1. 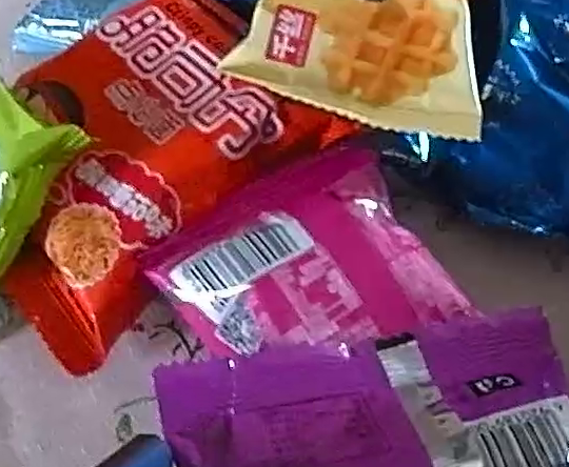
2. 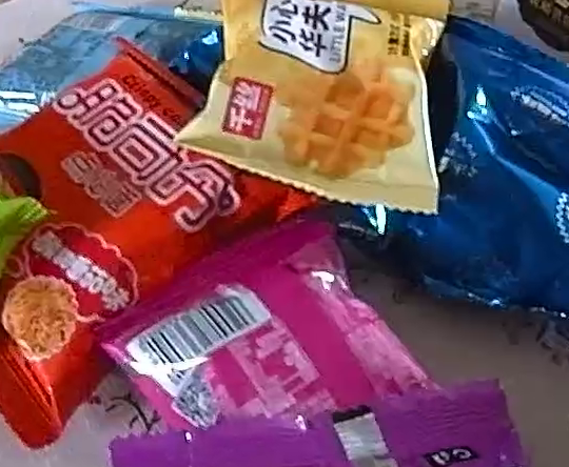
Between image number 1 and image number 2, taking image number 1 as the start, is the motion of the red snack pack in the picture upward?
no
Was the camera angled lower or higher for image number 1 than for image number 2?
lower
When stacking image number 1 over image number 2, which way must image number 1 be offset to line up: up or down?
down
